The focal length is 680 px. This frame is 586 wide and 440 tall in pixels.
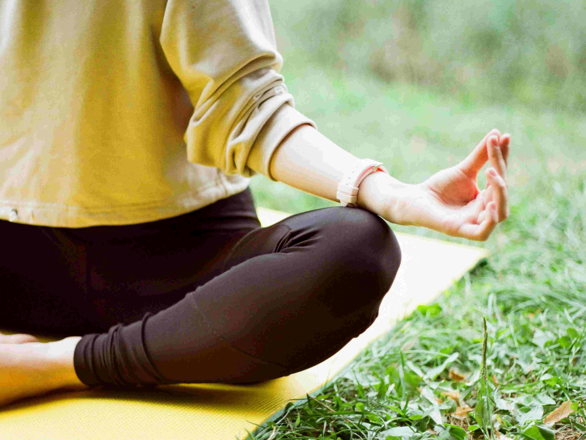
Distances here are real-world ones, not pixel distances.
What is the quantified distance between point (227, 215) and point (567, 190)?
158cm

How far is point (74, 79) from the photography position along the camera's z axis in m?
1.11

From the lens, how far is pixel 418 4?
436 cm

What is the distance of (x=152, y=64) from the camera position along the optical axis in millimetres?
1117

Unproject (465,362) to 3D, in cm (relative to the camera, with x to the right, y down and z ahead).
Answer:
(36, 30, 143)

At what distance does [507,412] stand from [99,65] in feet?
3.02

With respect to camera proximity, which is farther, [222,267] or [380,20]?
[380,20]

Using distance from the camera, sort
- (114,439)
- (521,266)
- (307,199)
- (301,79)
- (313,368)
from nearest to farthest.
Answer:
1. (114,439)
2. (313,368)
3. (521,266)
4. (307,199)
5. (301,79)

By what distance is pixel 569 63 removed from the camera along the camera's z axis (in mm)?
3911

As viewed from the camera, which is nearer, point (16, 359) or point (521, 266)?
point (16, 359)

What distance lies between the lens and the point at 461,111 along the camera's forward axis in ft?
12.5

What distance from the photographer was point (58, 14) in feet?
3.61

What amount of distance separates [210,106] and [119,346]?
430 mm

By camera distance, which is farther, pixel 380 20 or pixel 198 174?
pixel 380 20

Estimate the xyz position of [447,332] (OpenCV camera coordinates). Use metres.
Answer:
(0.34, 0.25, 1.51)

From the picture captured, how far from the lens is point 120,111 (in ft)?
3.71

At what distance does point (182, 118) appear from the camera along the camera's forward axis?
1197mm

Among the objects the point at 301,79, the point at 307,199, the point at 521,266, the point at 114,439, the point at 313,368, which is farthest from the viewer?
the point at 301,79

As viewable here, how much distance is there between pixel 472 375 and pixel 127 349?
2.24 ft

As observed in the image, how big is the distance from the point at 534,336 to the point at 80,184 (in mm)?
1004

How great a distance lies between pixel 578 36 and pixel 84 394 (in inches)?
141

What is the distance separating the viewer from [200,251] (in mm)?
1237

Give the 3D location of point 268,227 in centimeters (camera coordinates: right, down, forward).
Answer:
(-4, 1, 118)
